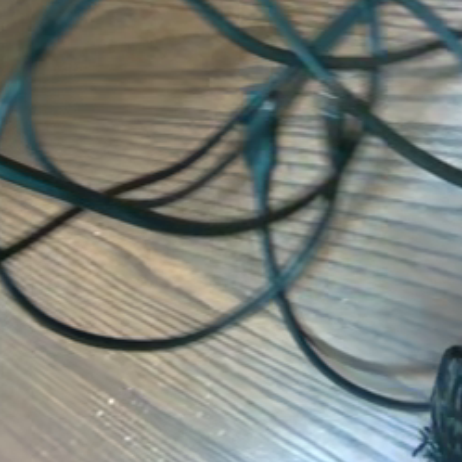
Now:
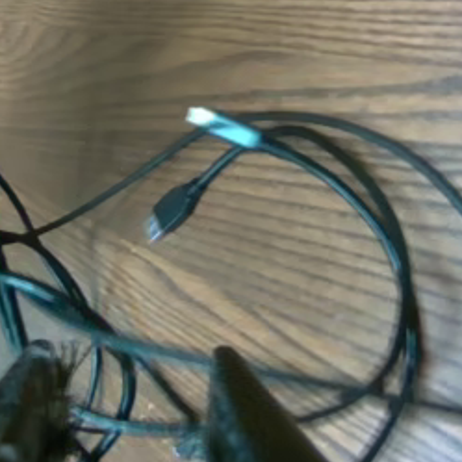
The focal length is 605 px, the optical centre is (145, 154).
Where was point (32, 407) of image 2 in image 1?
on the gripper
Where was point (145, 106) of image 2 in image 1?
[120, 79]
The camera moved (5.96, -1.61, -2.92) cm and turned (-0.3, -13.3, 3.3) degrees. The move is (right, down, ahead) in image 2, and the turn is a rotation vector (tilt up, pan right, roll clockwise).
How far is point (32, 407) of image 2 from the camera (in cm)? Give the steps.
Match in image 1: it moves with the camera, so can't triangulate
Estimated depth ≈ 7.1 cm
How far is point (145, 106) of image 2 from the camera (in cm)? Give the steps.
Match in image 1: (120, 79)
Lens distortion: small
Without the rotation = (120, 79) rotated by (0.3, 13.3, -3.3) degrees = (257, 72)
Disparity in x = 257 − 145 = 112 px
Pixels from centre = 257 − 145 = 112 px
Depth = (focal length × move right − pixels from centre × move ahead) / disparity = (605 × 5.96 − 112 × (-2.92)) / 112 = (3605.8 − (-327.04)) / 112 = 3932.84 / 112 = 35.1 cm
